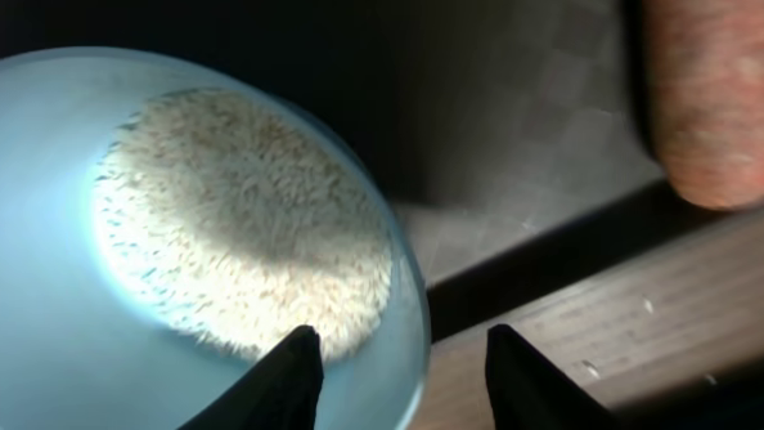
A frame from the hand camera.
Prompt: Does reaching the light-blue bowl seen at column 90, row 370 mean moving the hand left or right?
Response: The light-blue bowl seen at column 90, row 370? left.

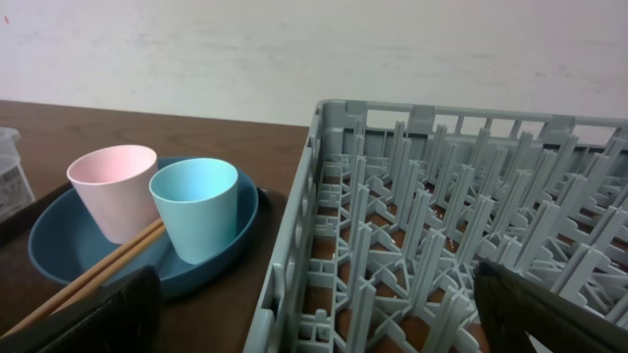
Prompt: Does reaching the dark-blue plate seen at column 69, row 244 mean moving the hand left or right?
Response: The dark-blue plate seen at column 69, row 244? left.

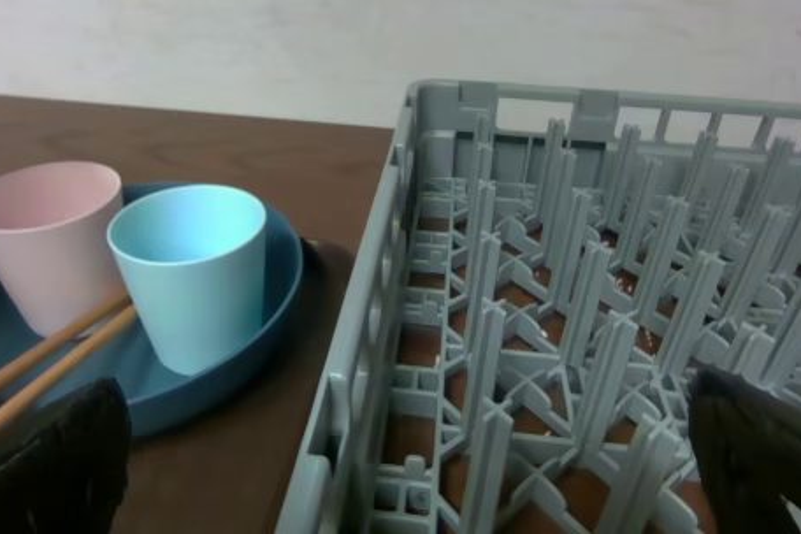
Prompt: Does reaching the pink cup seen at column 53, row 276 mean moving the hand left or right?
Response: The pink cup seen at column 53, row 276? left.

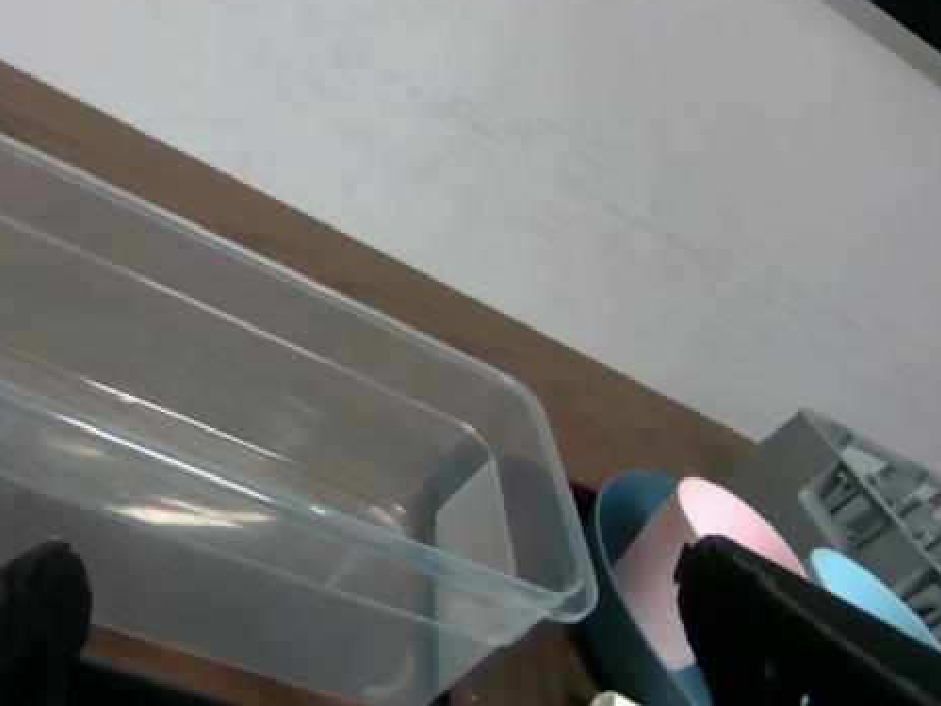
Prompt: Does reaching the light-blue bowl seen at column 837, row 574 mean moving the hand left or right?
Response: The light-blue bowl seen at column 837, row 574? right.

